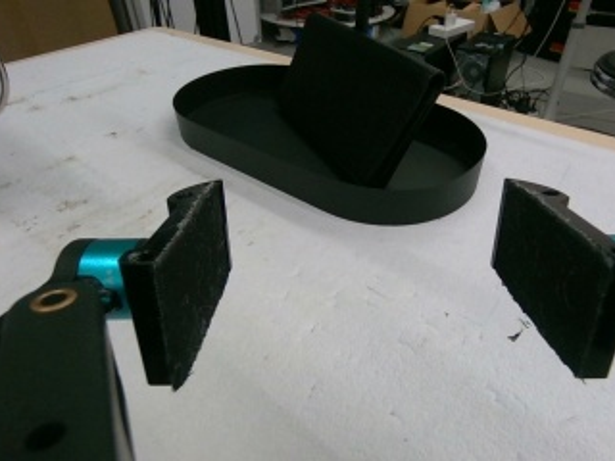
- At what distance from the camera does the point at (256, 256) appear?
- About 26.6 cm
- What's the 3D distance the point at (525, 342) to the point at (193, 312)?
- About 18.3 cm
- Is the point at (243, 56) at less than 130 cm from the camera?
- Yes
